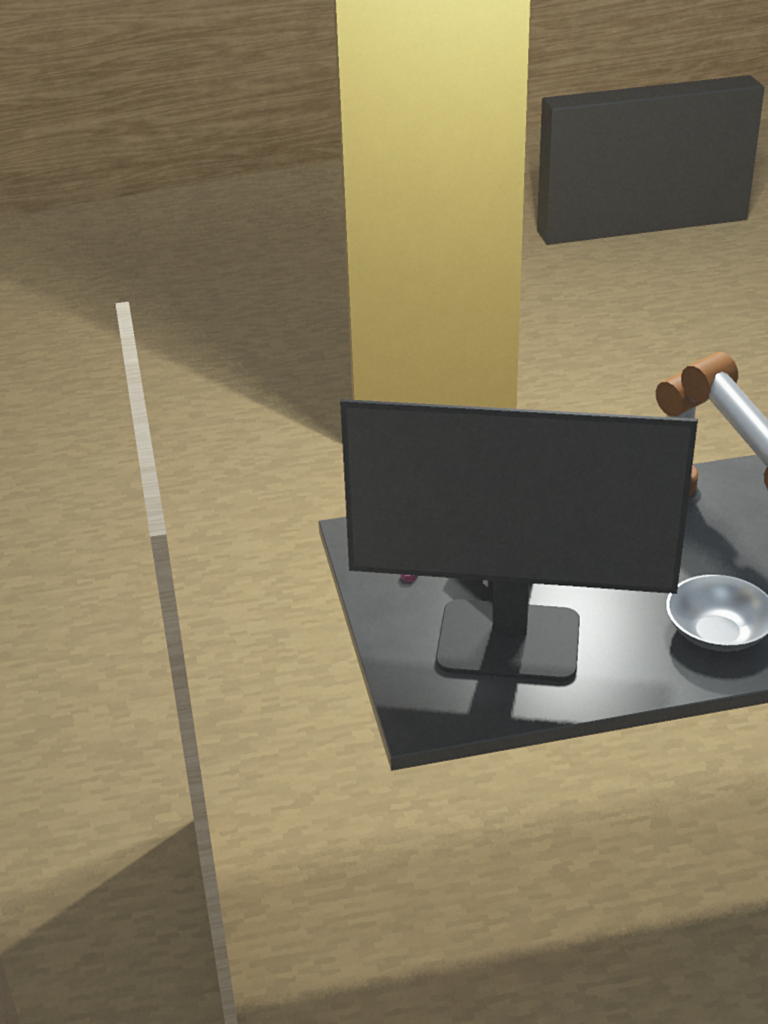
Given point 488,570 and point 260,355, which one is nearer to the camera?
point 488,570

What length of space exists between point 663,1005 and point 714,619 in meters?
0.755

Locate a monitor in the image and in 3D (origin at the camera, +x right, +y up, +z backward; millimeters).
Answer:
(515, 516), at (195, -7, -2176)

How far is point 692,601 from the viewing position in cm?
237.0

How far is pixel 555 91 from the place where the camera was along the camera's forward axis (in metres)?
5.829

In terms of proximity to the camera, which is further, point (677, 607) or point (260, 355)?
point (260, 355)

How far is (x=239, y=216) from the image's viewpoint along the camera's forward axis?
5272 millimetres

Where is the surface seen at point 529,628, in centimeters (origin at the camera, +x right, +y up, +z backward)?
(23.2, -18.6, -233.9)

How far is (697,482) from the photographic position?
263.7 centimetres

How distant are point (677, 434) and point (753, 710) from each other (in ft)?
4.370

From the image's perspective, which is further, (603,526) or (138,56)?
(138,56)

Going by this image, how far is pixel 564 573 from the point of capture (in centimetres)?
222.7

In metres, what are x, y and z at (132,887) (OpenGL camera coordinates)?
(-0.491, -0.732, -2.858)

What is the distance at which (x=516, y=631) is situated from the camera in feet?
7.623

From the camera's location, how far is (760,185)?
536.4cm

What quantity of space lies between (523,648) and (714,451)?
6.139 ft

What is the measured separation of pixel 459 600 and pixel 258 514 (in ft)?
4.931

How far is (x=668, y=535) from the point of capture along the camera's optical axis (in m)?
2.157
